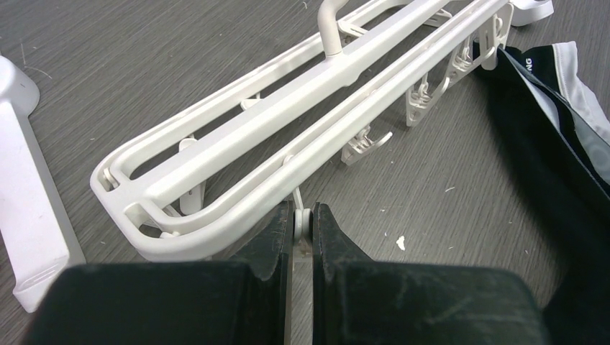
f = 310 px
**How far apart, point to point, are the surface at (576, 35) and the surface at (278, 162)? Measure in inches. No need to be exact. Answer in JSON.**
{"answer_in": 16}

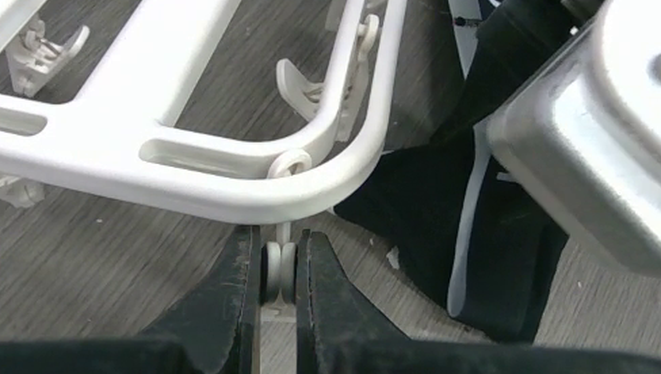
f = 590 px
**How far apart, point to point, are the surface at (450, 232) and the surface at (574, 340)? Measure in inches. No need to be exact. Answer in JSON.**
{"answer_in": 3}

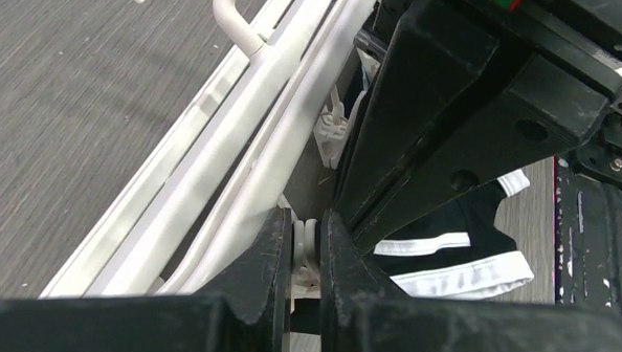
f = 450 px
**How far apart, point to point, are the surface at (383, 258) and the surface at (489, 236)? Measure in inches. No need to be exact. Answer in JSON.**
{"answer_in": 3}

